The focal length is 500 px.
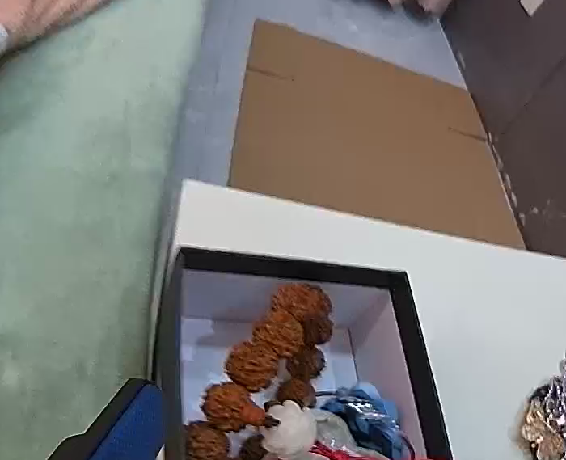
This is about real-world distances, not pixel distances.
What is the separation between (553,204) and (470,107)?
484 mm

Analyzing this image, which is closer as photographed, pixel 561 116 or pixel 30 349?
pixel 30 349

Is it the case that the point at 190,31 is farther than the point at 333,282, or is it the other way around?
the point at 190,31

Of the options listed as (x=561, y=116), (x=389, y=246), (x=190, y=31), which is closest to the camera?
(x=389, y=246)

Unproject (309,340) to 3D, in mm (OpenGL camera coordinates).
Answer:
(11, -50, -222)

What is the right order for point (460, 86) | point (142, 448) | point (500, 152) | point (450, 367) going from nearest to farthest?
point (142, 448) → point (450, 367) → point (500, 152) → point (460, 86)

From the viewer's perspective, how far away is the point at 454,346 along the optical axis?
282mm

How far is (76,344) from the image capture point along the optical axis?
21.5 cm

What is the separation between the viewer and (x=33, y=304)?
8.54 inches

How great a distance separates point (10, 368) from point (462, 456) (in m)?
0.232

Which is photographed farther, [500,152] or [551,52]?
[500,152]

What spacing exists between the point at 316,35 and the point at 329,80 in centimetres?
20.3

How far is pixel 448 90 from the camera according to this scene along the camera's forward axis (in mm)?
1374

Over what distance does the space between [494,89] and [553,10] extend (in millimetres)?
295

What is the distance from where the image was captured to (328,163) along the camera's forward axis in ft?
3.336

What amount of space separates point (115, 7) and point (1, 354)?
299 millimetres

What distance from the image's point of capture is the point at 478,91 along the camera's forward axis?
1365 millimetres

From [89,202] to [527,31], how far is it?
129.7cm

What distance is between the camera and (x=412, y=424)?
0.195 metres

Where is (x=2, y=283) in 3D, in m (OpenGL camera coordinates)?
(-0.139, -0.025, -0.216)

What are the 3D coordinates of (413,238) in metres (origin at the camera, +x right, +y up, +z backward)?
(0.087, -0.006, -0.324)

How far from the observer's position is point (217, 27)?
118.9 cm

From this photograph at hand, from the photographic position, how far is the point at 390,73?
132.4 centimetres
